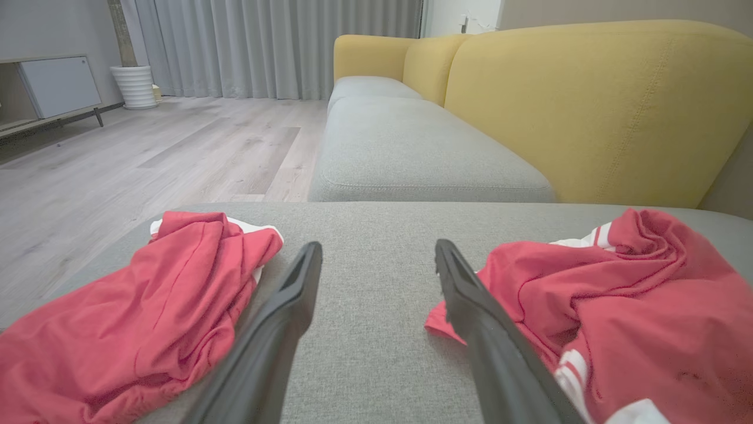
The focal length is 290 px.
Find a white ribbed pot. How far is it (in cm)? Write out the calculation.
Pixel: (135, 85)
Edges: (120, 91), (152, 79)
Span in the image = sqrt((152 - 120)**2 + (91 - 79)**2) = 34 px
Actual span ~ 30.4 cm
Distance = focal length * actual span / span in the image = 290 * 30.4 / 34 = 259.3 cm
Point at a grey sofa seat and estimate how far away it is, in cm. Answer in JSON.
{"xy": [412, 153], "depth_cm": 67.8}
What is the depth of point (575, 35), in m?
0.689
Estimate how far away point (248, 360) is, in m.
0.061
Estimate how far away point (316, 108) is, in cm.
304.0
